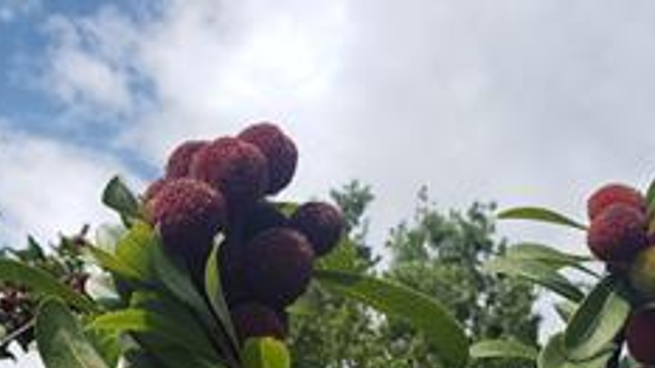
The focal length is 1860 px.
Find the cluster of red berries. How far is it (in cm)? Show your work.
Location: (243, 223)
Endpoints: (198, 141), (288, 330)
Apparent size = sqrt((288 - 198)**2 + (330 - 141)**2) = 209 px
Real size ~ 6.6 cm
Distance from the camera = focal length * real size / apparent size = 1860 * 6.6 / 209 = 58.7 cm
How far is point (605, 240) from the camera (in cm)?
67.2
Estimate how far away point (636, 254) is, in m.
0.672
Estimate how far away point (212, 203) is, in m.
0.578
